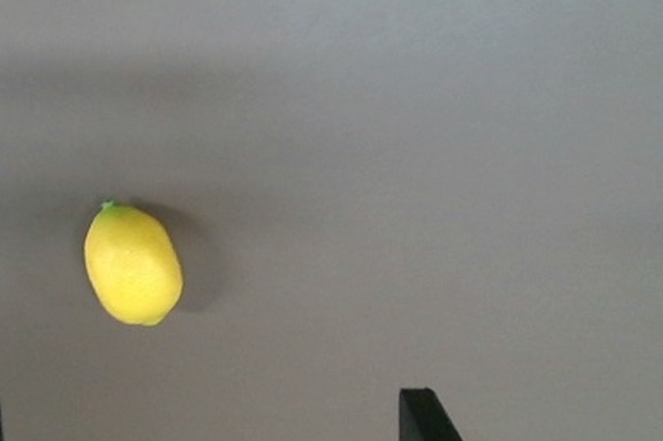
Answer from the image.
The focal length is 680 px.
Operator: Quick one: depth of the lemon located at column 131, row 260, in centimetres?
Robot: The lemon located at column 131, row 260 sits 45.1 centimetres from the camera.
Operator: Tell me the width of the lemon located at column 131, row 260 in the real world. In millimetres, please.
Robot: The lemon located at column 131, row 260 is approximately 59 millimetres in width.
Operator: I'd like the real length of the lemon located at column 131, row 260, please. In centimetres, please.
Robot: The longest visible dimension of the lemon located at column 131, row 260 is 8.9 centimetres.
